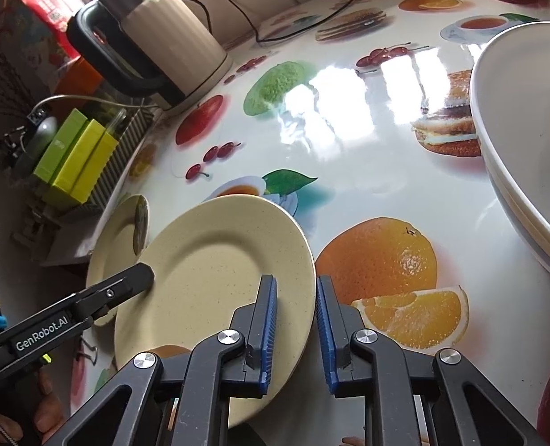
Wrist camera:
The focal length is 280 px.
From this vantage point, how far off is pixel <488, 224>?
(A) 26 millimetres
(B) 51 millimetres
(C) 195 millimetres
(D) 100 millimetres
(D)
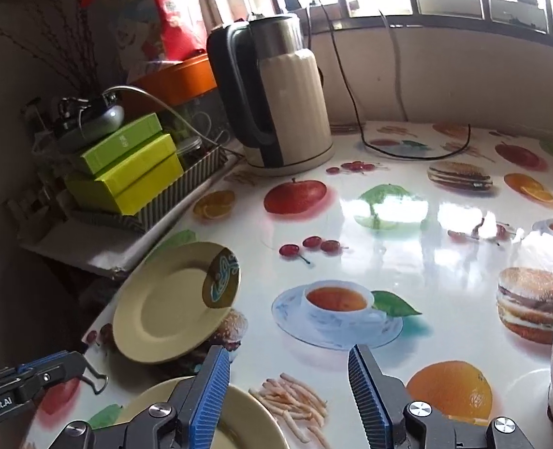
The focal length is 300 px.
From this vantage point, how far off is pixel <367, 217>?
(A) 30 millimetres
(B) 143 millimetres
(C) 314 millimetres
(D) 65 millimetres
(C)
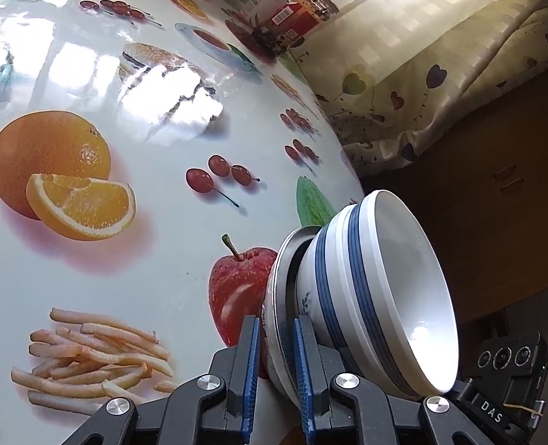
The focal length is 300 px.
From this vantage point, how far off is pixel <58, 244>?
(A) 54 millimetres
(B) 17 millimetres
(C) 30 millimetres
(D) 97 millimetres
(D)
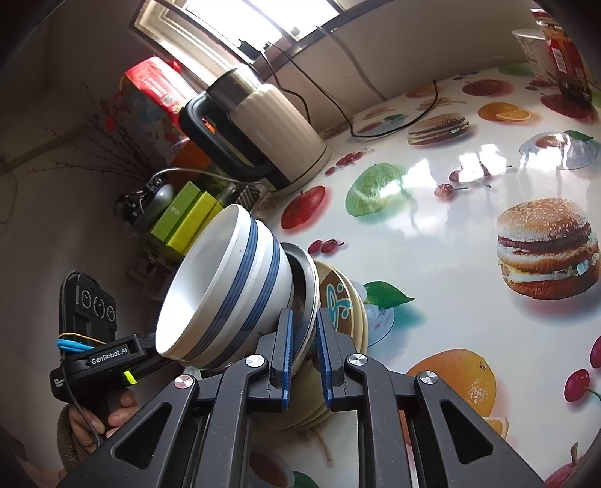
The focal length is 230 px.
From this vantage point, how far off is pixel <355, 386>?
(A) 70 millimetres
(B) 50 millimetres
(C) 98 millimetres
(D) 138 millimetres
(A)
